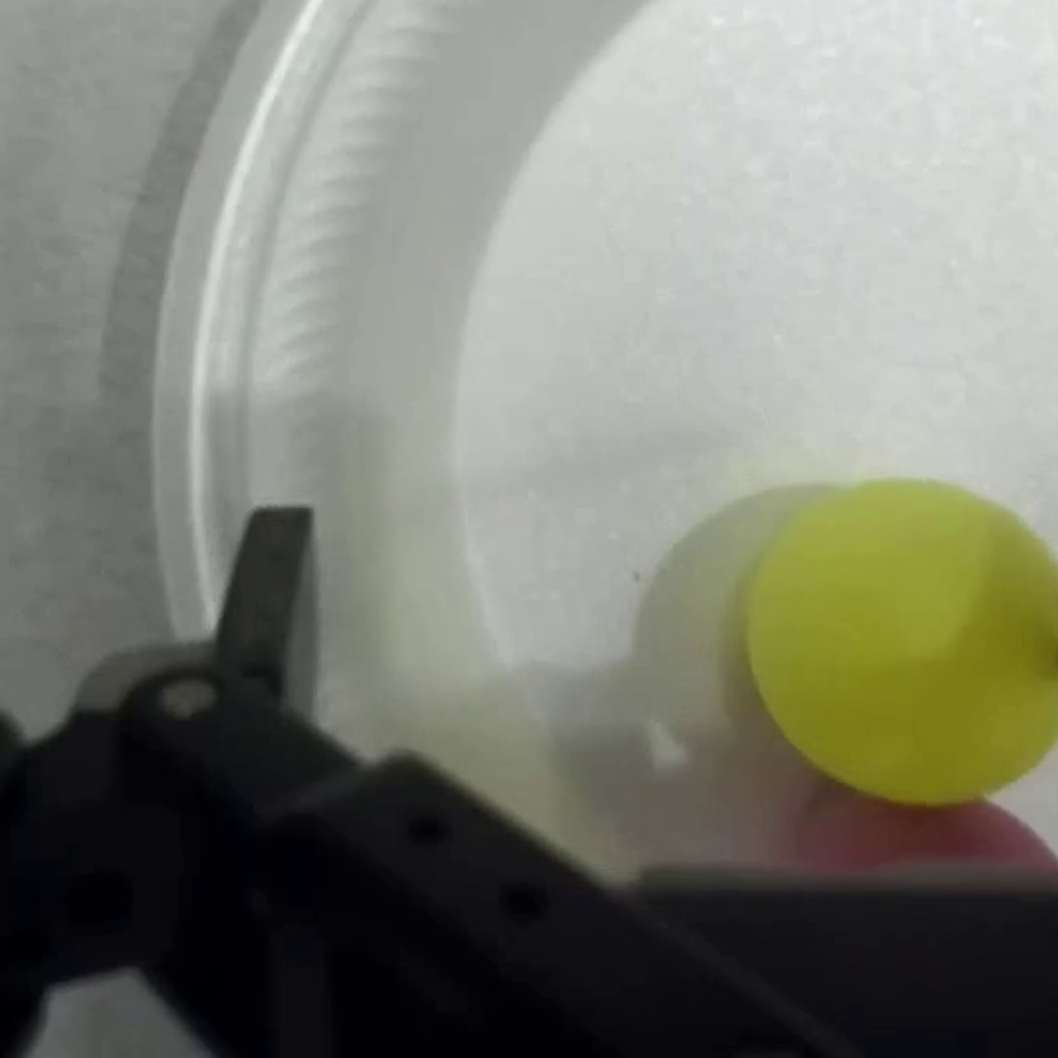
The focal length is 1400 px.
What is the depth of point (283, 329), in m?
0.181
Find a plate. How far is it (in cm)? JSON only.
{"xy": [929, 81], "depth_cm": 19.2}
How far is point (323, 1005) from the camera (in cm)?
9.9
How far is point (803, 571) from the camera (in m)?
0.184
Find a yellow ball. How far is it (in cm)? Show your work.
Pixel: (904, 587)
Opposite edges: (897, 482), (918, 802)
Span in pixels = √((918 - 897)² + (802 - 482)²) = 321 px
True span ≈ 4.1 cm
Distance = focal length × true span / span in pixels = 1400 × 4.1 / 321 = 17.9 cm
